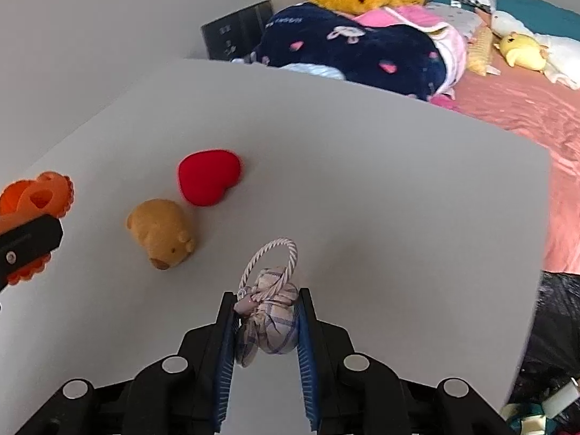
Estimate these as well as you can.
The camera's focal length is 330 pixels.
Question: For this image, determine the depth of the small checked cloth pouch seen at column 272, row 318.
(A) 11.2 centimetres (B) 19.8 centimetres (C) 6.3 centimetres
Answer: (A)

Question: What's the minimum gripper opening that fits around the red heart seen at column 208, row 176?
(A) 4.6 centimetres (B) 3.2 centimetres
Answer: (A)

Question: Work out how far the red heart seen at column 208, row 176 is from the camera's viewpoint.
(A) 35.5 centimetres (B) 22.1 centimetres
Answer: (B)

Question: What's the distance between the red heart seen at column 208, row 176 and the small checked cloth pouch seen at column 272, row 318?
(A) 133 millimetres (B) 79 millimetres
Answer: (A)

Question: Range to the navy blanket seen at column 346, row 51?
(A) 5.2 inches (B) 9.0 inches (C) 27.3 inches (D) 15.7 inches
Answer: (D)

